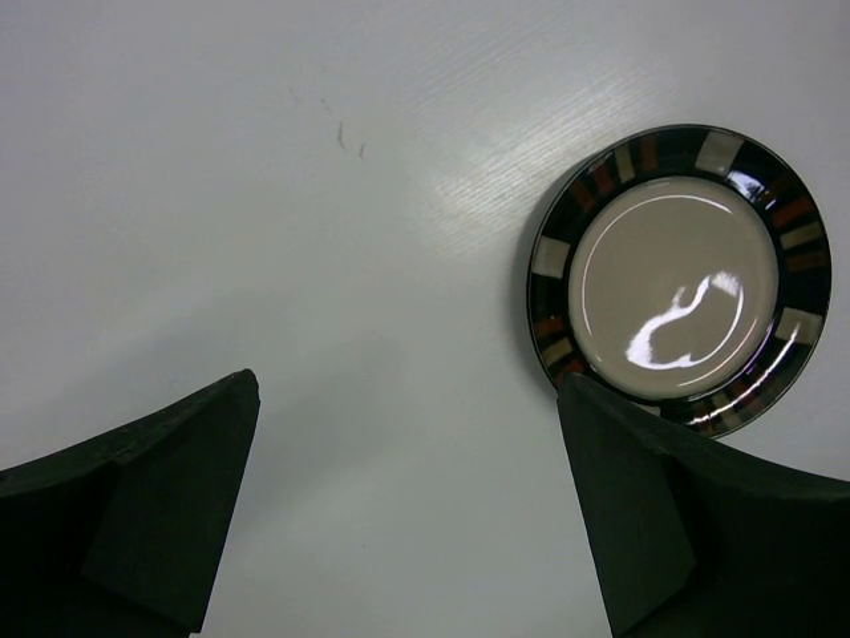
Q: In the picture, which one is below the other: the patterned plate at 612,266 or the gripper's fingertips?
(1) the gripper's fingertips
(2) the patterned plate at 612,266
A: 1
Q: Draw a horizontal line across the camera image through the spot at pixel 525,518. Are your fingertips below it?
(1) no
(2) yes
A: 1
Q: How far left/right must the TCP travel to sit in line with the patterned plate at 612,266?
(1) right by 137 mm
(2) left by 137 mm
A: 1
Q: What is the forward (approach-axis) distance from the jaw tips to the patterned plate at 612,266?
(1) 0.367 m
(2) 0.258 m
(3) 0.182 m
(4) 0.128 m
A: 3
